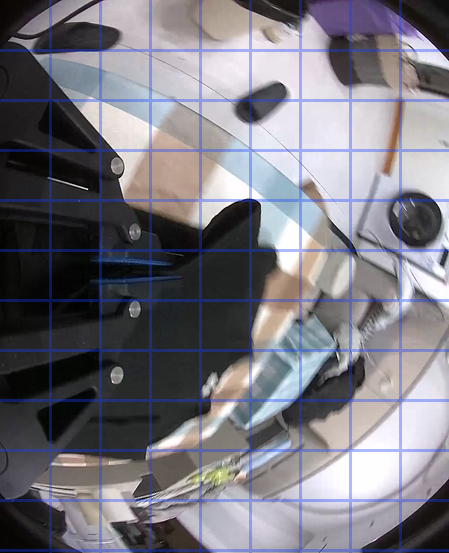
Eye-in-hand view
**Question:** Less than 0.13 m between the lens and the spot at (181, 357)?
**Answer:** no

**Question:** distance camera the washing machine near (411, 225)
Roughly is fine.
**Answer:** ~1.3 m

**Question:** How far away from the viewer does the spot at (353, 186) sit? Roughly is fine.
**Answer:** ~1.4 m

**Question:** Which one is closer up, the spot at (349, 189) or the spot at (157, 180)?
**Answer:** the spot at (157, 180)

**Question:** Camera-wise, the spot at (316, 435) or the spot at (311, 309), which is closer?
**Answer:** the spot at (311, 309)

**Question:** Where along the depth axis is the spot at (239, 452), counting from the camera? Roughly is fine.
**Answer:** ~0.9 m

